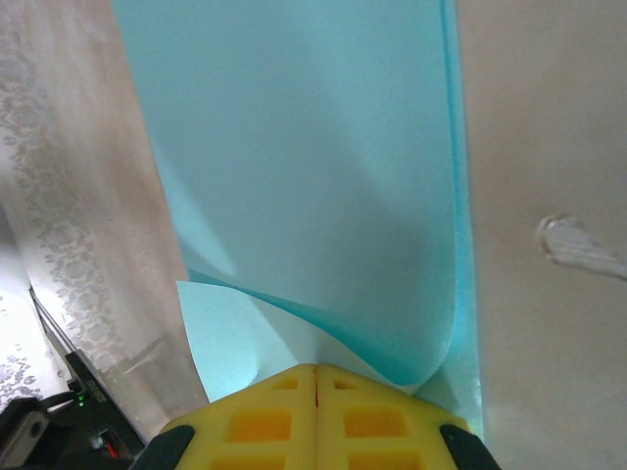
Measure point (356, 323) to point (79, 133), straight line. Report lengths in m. Around 0.160 m.
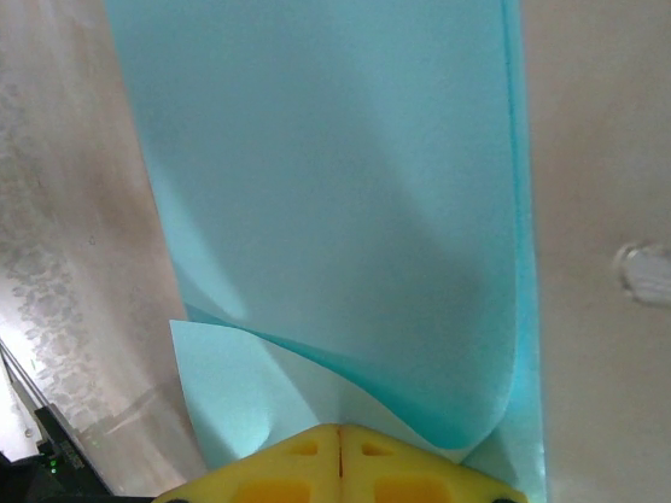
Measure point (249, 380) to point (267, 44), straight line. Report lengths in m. Around 0.073 m.
